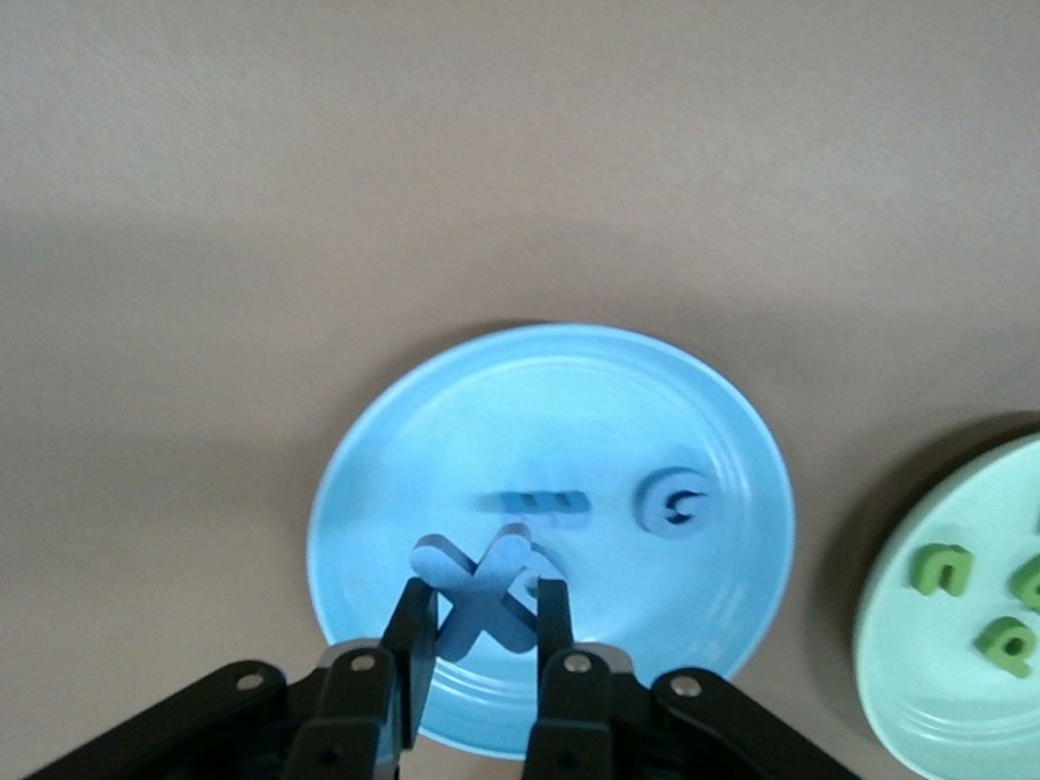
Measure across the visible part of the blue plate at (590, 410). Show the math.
Physical size ≈ 18.7 cm
Edges: (329, 467), (793, 527)
Apparent size = sqrt((793 - 329)^2 + (527 - 467)^2) = 468 px
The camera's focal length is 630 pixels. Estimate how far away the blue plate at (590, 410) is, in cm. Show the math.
Depth = focal length * physical size / apparent size = 630 * 18.7 / 468 = 25.2 cm
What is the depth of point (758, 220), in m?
0.249
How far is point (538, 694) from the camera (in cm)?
11.0
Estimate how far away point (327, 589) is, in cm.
24.9
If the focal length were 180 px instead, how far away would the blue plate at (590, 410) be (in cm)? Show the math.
Depth = focal length * physical size / apparent size = 180 * 18.7 / 468 = 7.2 cm
